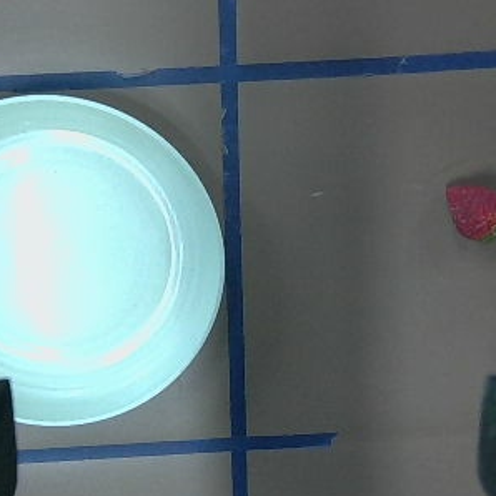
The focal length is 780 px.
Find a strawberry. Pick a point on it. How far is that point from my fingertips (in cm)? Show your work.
Where the fingertips would meet: pixel (245, 399), depth ~ 15.9 cm
Strawberry: pixel (478, 208), depth ~ 44.4 cm
Forward = object depth - fingertip depth = 44.4 - 15.9 = 28.5 cm
Right of the fingertips ~ 15.3 cm
Down from the fingertips ~ -3.9 cm
Distance = sqrt(forward**2 + right**2 + down**2) = sqrt(28.5**2 + 15.3**2 + (-3.9)**2) = 32.6 cm
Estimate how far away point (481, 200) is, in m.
0.445
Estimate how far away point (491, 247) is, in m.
0.473
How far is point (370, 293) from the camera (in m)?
0.479
